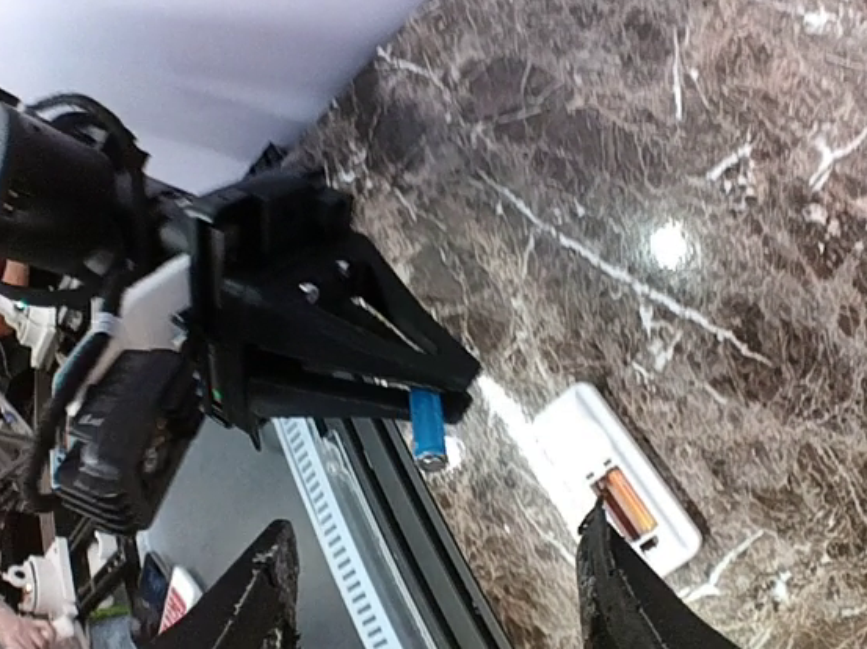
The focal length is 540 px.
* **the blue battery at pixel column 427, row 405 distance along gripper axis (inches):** 2.9
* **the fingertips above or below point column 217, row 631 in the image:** above
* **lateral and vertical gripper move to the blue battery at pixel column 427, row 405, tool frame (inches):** left by 0.1, down by 1.0
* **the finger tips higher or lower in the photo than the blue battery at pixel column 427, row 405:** lower
